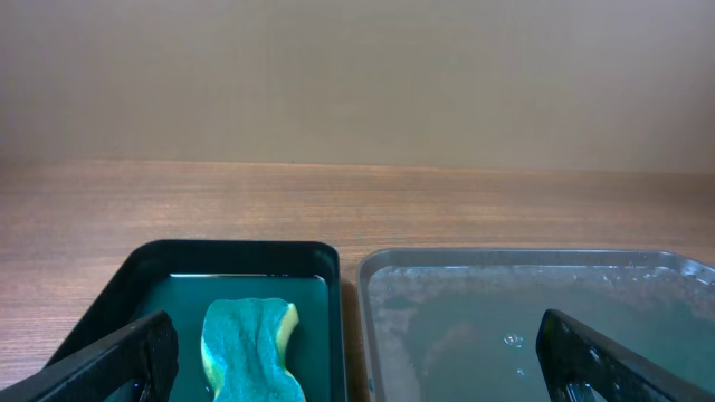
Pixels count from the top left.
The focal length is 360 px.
the point at column 581, row 232 camera range: 48 cm.
black bin (x, y): column 158, row 259
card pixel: Card not visible.
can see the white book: False.
the point at column 117, row 255 z distance from camera: 37 cm.
